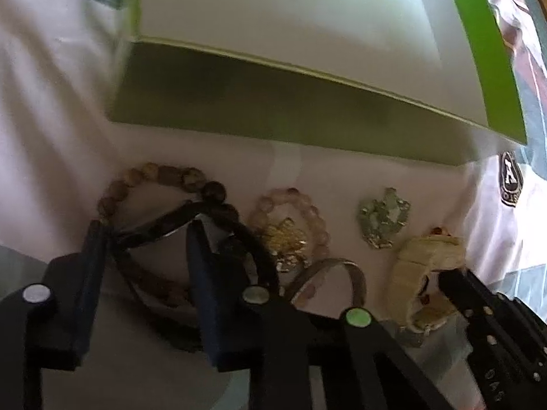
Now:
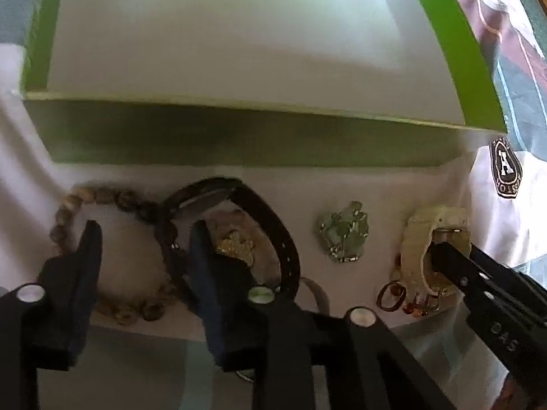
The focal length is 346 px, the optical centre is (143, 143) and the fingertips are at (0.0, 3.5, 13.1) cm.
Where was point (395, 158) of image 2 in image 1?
[427, 150]
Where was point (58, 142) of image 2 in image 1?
[132, 99]
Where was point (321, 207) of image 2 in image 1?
[363, 192]
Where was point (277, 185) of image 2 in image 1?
[328, 165]
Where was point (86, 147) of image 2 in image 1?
[156, 105]
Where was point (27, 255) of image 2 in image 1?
[70, 228]
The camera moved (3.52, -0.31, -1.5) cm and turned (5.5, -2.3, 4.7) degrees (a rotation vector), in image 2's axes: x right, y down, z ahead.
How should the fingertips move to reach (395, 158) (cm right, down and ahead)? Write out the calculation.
Match in image 1: (427, 150)
Lens distortion: too large to triangulate
Depth by eye ≈ 16.7 cm
Right of the camera ≈ 15.2 cm
Down from the camera ≈ 0.9 cm
From the fingertips = (right, down, depth) - fingertips = (15.2, 0.9, 16.7) - (0.0, 3.5, 13.1) = (15.2, -2.6, 3.6) cm
Would closing now pinch that exact spot? no
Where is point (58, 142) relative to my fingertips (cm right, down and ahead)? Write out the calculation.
Match in image 1: (132, 99)
Lens distortion: small
With the camera's turn undone = (132, 99) rotated by (-5.5, 2.3, -4.7) degrees = (144, 133)
Parallax in x = 144 - 58 = 86 px
Pixels from centre = 144 - 143 = 1 px
Depth = (focal length × move right - pixels from centre × move ahead) / parallax = (346 × 3.52 - 1 × (-1.5)) / 86 = (1217.92 - (-1.5)) / 86 = 1219.42 / 86 = 14.2 cm
Right of the camera = (x - centre x) × depth / focal length = (58 - 143) × 14.2 / 346 = -3.5 cm
Down from the camera = (y - centre y) × depth / focal length = (142 - 143) × 14.2 / 346 = 0.0 cm
From the fingertips = (right, down, depth) - fingertips = (-3.5, 0.0, 14.2) - (0.0, 3.5, 13.1) = (-3.5, -3.5, 1.1) cm
Would closing now pinch that exact spot? no
